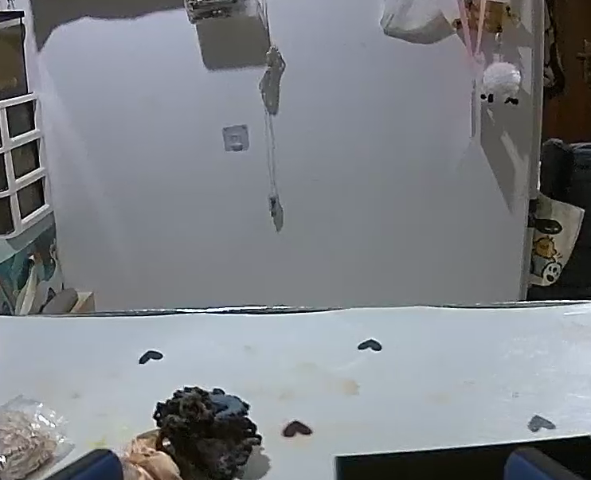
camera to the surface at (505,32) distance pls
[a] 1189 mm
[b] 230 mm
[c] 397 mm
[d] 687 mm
a
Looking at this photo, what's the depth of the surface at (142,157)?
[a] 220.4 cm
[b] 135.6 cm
b
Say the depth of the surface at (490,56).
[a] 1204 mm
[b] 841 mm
a
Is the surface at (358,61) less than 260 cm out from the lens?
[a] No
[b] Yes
b
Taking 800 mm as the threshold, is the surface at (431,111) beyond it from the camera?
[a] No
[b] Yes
b
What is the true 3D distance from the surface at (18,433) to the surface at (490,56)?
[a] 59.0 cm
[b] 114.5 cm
b
